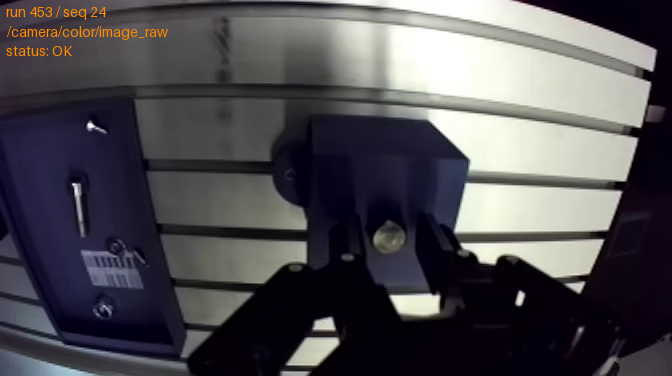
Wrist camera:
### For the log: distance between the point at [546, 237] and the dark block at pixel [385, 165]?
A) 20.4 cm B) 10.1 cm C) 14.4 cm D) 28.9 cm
A)

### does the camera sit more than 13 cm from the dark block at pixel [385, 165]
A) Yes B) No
A)

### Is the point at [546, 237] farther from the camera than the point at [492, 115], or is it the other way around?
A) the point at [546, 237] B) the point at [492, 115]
A)

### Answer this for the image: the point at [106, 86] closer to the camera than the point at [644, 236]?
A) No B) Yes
B)

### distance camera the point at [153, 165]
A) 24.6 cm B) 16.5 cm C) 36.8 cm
A)

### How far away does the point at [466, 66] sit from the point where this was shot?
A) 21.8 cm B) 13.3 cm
A)

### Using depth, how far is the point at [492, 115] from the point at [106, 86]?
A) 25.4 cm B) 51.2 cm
A)

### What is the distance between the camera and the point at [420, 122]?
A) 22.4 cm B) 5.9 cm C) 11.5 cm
A)

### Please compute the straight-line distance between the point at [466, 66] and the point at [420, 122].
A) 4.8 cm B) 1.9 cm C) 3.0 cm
A)

